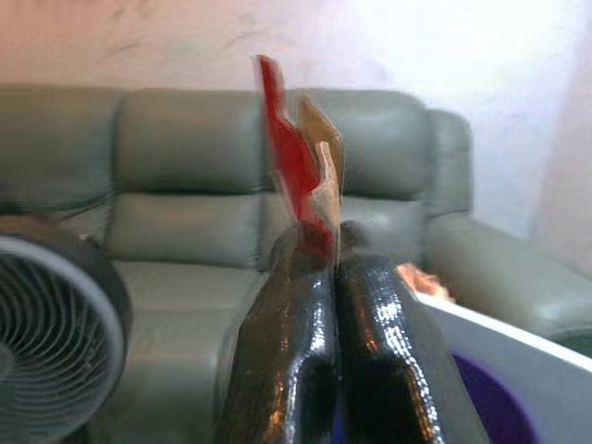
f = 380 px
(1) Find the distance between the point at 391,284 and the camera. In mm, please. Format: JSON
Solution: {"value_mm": 66}
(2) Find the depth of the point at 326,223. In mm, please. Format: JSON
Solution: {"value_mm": 81}
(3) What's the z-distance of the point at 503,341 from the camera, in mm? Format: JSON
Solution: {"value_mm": 508}
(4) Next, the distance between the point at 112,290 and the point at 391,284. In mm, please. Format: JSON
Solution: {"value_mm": 429}
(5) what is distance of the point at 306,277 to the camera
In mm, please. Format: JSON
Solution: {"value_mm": 68}
